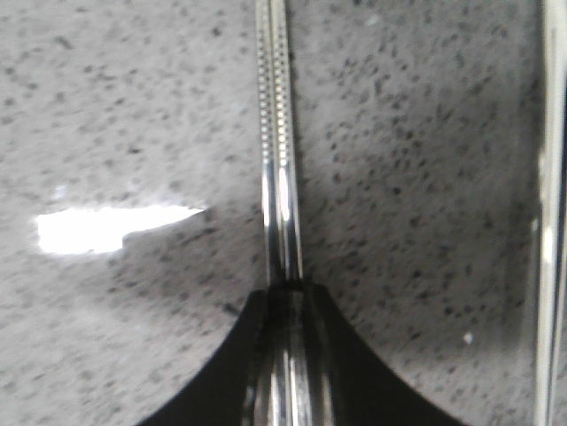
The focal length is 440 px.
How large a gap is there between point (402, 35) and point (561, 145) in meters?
0.049

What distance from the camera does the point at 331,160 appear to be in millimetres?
115

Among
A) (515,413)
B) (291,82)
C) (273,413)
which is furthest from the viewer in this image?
(515,413)

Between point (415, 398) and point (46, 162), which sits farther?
point (46, 162)

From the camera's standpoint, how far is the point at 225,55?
0.109 m

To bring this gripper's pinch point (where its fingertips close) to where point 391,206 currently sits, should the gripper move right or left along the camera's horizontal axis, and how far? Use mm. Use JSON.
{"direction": "right", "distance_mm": 27}

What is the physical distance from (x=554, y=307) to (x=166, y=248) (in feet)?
0.357

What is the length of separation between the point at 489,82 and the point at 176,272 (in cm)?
9.6

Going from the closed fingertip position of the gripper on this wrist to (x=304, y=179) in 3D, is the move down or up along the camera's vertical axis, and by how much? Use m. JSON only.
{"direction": "up", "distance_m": 0.038}

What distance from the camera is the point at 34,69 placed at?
0.361ft

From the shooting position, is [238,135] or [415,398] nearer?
[415,398]

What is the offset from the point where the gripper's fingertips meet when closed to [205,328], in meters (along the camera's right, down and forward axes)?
(-0.025, 0.004, 0.010)

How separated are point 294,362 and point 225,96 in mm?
67

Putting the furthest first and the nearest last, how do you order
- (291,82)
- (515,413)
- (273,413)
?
(515,413) → (291,82) → (273,413)

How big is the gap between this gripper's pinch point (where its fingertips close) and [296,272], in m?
0.014

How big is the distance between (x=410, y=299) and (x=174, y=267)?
0.067 metres

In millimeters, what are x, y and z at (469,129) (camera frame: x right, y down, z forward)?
(48, -19, 112)

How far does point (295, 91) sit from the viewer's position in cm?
11.1

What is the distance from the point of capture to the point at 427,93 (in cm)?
11.0

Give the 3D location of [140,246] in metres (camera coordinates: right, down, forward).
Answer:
(-0.039, 0.012, 0.121)

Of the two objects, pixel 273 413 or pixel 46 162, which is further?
pixel 46 162

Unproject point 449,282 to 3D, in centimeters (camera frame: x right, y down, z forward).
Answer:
(4.7, 2.2, 12.2)

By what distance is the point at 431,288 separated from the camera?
0.403ft

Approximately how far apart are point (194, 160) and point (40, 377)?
0.081 metres

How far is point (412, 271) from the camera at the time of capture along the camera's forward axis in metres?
0.122

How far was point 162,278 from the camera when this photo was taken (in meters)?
0.123

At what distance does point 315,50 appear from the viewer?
10.8 centimetres
